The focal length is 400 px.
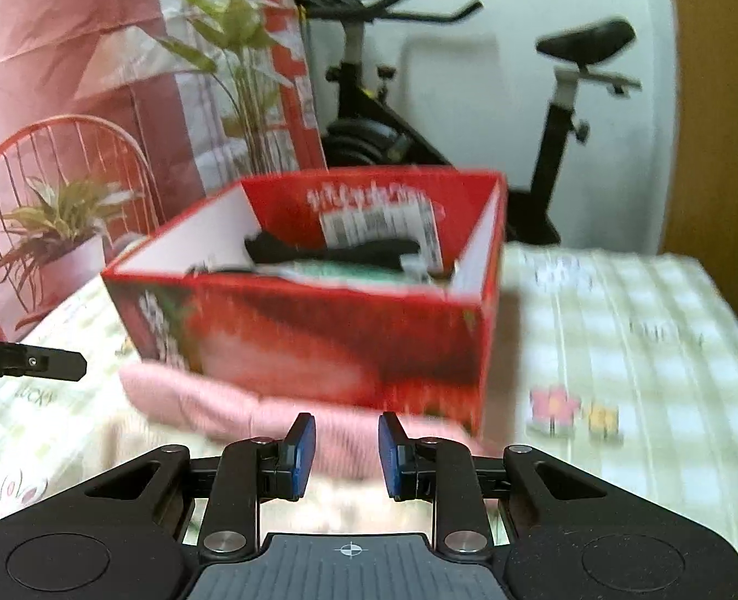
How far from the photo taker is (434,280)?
444mm

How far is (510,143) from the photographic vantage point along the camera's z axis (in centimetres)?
116.6

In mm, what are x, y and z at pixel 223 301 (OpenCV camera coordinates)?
(-93, 0, 252)

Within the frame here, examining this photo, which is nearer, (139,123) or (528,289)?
(528,289)

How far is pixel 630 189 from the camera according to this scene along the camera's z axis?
3.333 feet

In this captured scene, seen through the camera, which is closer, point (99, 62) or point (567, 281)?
point (567, 281)

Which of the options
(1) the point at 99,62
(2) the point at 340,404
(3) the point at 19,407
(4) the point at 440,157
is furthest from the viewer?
(4) the point at 440,157

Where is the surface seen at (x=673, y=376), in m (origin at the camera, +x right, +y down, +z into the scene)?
(0.269, 0.061, 0.283)

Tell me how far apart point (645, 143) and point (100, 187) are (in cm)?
135.4

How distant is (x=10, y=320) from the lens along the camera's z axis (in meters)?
0.52

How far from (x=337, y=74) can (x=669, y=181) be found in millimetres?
918

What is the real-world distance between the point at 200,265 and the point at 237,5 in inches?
29.94

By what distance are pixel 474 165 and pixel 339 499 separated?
1245mm

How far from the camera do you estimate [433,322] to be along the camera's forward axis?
0.674 feet

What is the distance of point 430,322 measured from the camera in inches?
8.11

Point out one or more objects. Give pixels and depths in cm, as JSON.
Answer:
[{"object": "white packet", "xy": [355, 272], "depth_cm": 39.1}, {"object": "pink cloth", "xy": [223, 409], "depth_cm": 27.5}, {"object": "exercise bike", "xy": [558, 124], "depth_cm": 81.6}, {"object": "potted plant", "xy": [59, 228], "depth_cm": 57.9}, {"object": "box", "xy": [311, 343], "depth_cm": 24.5}]

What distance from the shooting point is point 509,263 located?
18.98 inches

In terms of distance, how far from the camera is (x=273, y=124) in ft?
3.10
